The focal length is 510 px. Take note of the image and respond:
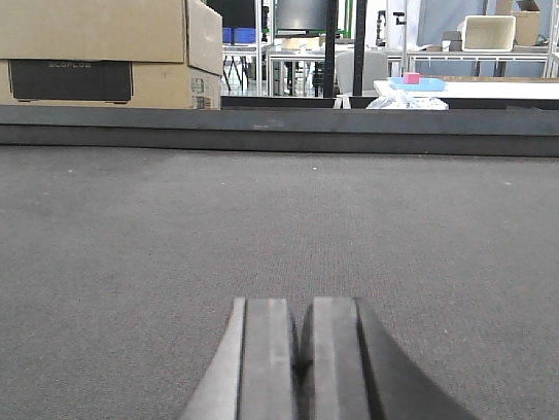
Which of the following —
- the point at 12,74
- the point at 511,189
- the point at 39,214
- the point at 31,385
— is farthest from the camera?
the point at 12,74

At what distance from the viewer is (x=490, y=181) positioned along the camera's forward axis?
0.771 metres

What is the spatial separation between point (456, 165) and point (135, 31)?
62.1 centimetres

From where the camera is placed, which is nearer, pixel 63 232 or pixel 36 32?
pixel 63 232

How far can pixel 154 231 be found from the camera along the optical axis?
600mm

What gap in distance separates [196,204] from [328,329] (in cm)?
59.7

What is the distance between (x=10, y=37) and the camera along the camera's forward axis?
969 mm

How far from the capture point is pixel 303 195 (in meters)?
0.721

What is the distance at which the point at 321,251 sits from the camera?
54.5 cm

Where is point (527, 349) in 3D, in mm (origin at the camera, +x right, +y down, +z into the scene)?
(183, 103, 377)

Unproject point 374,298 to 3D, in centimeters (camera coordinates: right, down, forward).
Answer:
(8.4, 7.8, 45.1)

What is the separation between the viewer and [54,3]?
0.944 metres

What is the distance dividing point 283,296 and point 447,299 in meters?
0.143

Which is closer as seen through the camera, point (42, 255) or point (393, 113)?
point (42, 255)

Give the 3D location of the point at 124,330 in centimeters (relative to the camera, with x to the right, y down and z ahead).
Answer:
(-12.1, 9.4, 40.8)

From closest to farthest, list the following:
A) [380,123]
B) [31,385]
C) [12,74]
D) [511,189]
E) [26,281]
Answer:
[31,385], [26,281], [511,189], [380,123], [12,74]

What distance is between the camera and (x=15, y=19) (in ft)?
3.148

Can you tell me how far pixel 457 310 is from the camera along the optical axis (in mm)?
430

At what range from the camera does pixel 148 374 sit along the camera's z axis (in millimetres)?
356

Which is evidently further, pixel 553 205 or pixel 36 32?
pixel 36 32

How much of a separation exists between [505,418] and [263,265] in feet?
0.868

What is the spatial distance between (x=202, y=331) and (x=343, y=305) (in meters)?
0.309
